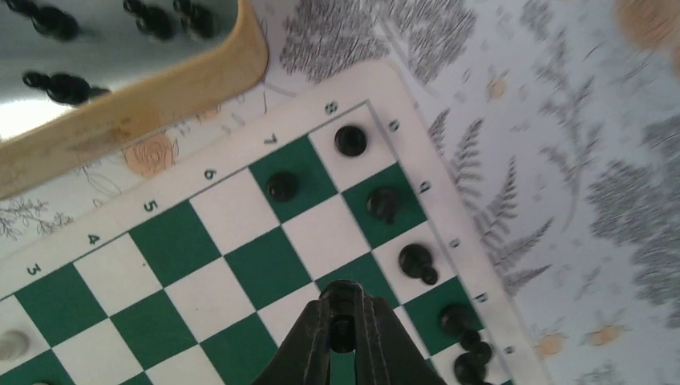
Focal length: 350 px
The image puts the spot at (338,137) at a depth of 0.18 meters.
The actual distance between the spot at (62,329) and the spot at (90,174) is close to 0.09 meters.
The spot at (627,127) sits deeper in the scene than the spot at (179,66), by 0.07 meters.
